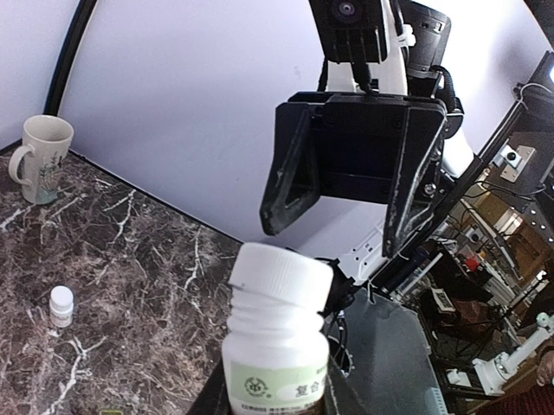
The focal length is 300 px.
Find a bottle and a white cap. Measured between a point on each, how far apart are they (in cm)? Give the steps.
Bottle: at (275, 349), depth ≈ 6.4 cm
White cap: at (275, 272), depth ≈ 6.7 cm
Difference across the image ≈ 1.8 cm
Depth difference = 6.7 − 6.4 = 0.3 cm
Distance = √(difference across the image² + depth difference²) = √(1.8² + 0.3²) = 1.8 cm
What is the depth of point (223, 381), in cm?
7.1
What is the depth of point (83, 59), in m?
0.54
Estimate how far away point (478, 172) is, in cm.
64.0
